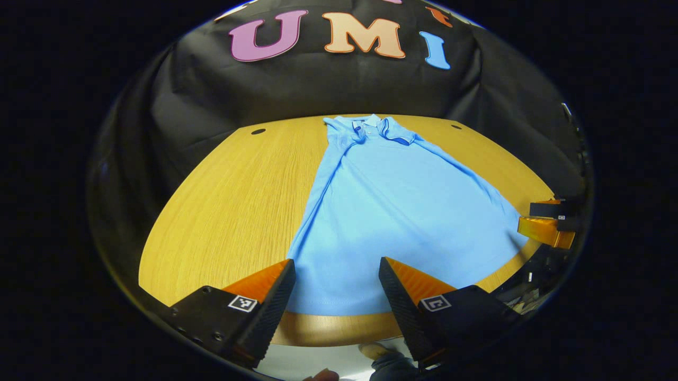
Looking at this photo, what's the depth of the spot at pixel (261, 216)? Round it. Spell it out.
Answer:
Nine inches.
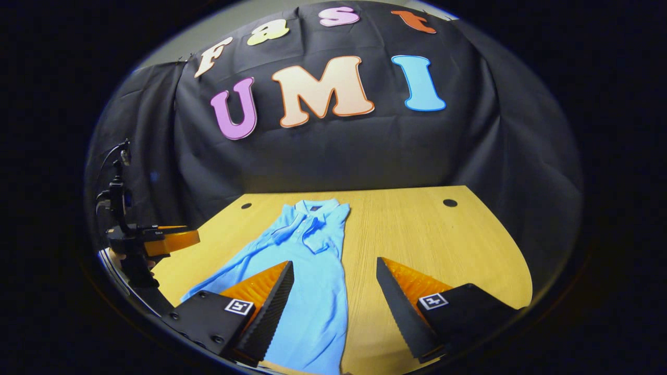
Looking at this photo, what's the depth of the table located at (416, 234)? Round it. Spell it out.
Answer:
Fifteen inches.
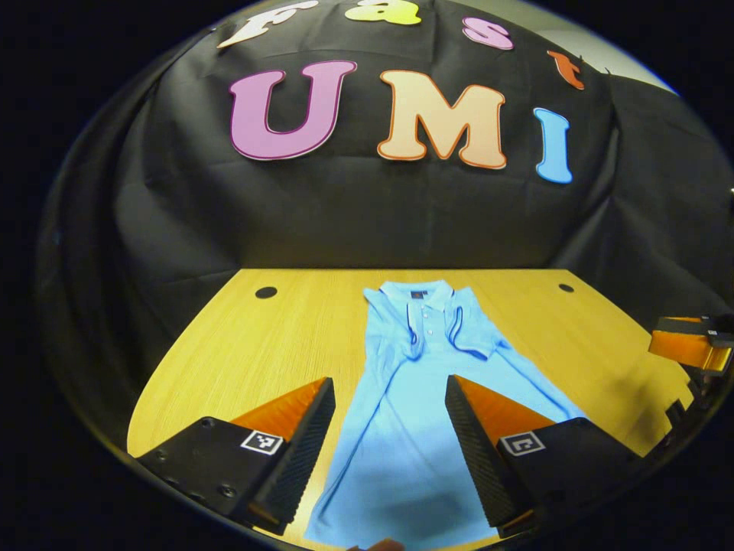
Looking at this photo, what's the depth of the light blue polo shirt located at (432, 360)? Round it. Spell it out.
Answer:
Fourteen inches.
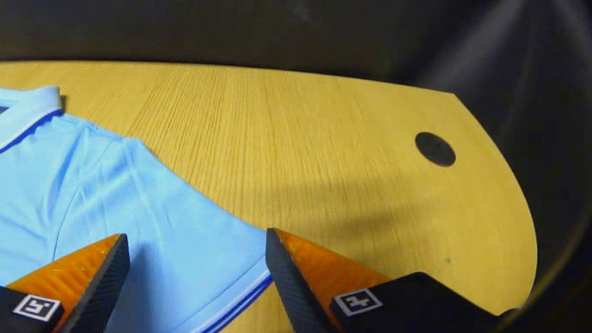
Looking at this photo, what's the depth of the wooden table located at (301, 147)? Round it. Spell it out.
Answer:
Nine inches.
